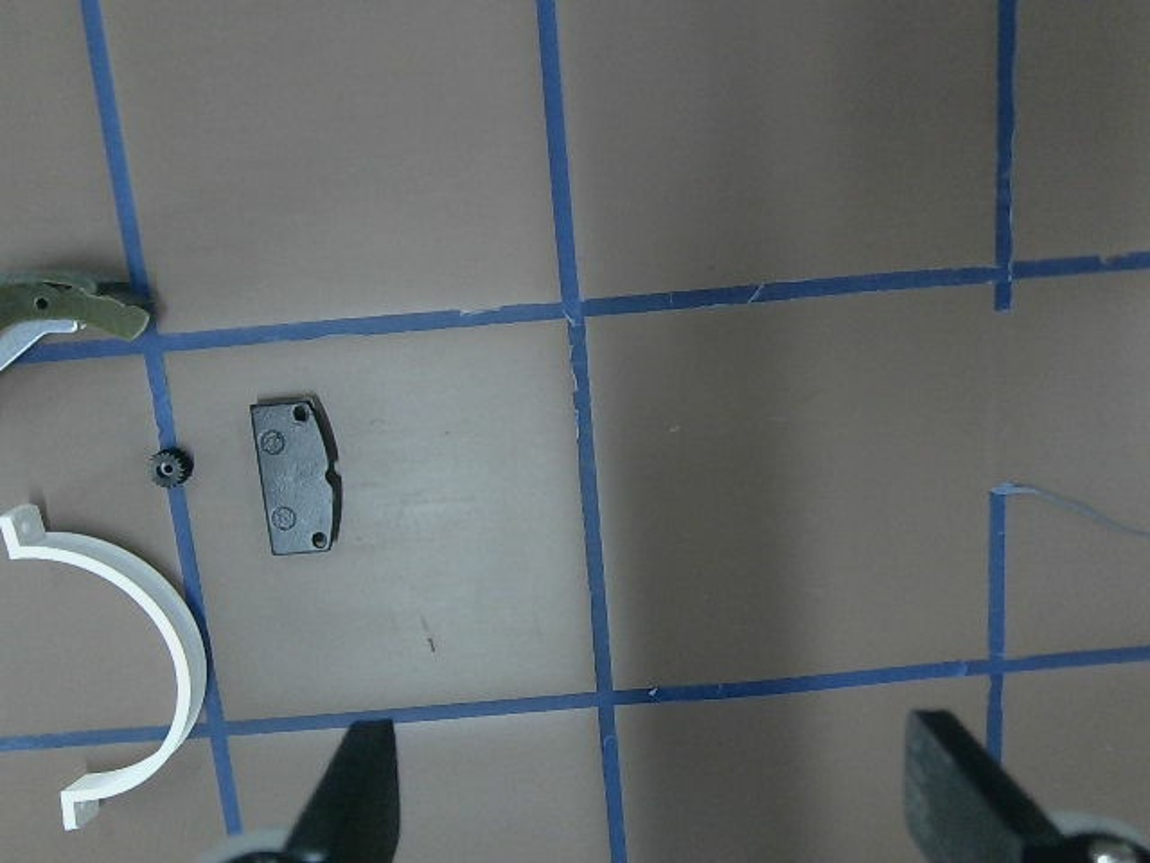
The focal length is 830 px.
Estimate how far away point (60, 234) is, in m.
0.459
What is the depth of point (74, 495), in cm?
48.6
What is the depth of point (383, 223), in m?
0.460
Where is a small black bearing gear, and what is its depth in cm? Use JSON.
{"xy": [169, 466], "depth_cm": 47.9}
